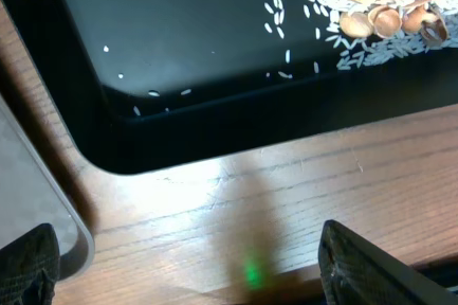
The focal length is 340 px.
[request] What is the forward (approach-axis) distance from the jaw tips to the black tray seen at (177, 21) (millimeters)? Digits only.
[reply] 113
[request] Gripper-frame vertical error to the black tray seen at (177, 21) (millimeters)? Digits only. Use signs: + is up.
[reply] 46
